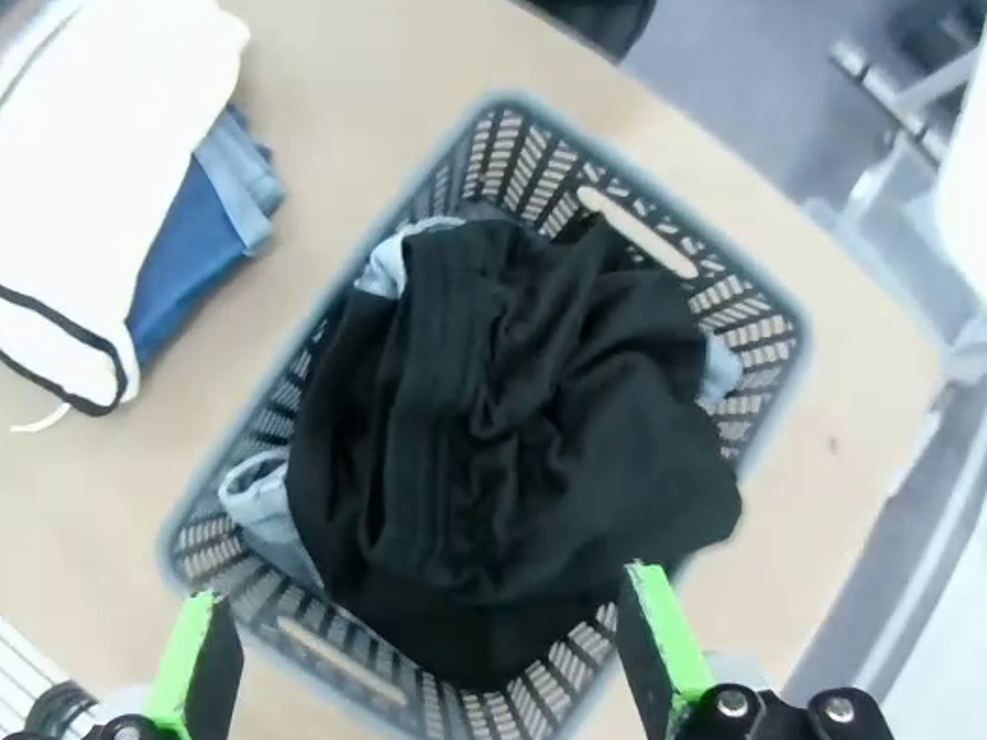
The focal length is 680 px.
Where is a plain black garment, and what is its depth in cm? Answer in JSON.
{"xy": [506, 443], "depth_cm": 31.5}
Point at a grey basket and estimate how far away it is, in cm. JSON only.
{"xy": [515, 158], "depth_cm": 37.3}
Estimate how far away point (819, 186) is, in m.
1.452
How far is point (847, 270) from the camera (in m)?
0.478
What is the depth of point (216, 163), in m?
0.393
